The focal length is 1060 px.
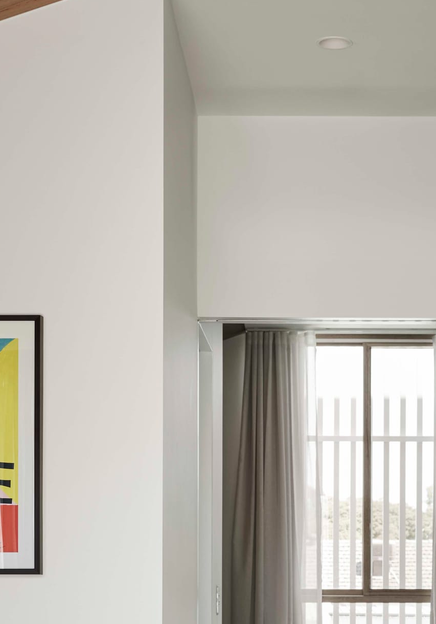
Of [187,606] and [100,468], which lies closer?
[100,468]

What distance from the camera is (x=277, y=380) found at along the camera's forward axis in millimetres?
6573

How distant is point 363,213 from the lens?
3531mm

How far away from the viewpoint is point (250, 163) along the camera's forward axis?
359 centimetres

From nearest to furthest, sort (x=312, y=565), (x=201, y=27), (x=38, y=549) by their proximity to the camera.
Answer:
(x=38, y=549), (x=201, y=27), (x=312, y=565)

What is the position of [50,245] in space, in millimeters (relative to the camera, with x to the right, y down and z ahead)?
(-407, -154, 2705)

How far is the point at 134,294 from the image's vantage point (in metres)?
2.66

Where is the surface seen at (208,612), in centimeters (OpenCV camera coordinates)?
(-4, 111, 383)

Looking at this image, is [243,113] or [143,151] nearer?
[143,151]

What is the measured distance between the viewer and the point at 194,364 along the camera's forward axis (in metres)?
3.42

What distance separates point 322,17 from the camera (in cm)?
292

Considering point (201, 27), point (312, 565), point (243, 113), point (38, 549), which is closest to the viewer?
point (38, 549)

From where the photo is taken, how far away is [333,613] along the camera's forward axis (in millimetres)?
6430

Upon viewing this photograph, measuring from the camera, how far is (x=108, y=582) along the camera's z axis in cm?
254

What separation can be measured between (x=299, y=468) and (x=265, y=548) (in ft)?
1.76

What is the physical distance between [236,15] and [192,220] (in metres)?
0.70

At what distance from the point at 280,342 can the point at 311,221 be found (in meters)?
3.13

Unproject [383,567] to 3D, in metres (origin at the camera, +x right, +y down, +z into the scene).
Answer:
(1.04, 1.60, 6.47)

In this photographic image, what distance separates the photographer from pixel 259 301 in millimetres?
3489

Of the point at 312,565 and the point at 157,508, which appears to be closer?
the point at 157,508

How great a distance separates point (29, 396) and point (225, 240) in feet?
3.66

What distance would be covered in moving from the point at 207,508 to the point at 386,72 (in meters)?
1.65

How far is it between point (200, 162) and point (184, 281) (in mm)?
572
